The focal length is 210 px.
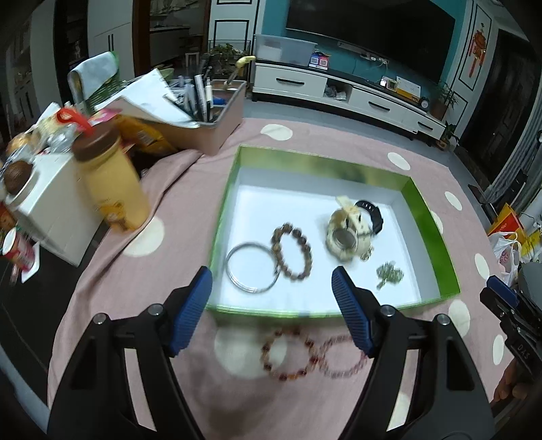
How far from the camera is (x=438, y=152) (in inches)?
70.33

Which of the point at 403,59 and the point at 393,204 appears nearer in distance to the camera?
the point at 393,204

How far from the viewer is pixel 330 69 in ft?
5.049

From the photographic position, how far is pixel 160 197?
0.275 metres

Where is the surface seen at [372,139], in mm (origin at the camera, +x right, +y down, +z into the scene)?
(279, -206, 500)

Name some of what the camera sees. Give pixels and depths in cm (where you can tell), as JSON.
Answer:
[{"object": "brown bead bracelet", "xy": [291, 252]}, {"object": "cream watch", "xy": [346, 234], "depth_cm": 26.4}, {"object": "gold flower brooch", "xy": [367, 253]}, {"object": "white carton", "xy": [51, 210]}, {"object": "yellow bottle", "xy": [112, 183], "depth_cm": 18.4}, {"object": "green box", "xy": [430, 217], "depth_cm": 23.3}]

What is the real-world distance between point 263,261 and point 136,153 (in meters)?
0.308

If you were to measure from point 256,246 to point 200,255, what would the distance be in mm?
70

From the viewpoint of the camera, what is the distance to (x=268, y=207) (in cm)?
29.5

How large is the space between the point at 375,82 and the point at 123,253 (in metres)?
2.348

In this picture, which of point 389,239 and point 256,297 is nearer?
point 256,297

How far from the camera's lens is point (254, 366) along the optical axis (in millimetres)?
166

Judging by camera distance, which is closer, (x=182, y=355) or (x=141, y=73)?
(x=182, y=355)

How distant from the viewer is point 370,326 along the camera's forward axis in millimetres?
67

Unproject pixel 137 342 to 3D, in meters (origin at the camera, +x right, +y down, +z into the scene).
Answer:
(-0.047, 0.045, 0.052)

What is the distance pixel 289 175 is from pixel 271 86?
160.8 cm

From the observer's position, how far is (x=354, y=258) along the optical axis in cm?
26.0

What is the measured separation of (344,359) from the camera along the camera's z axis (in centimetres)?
17.5
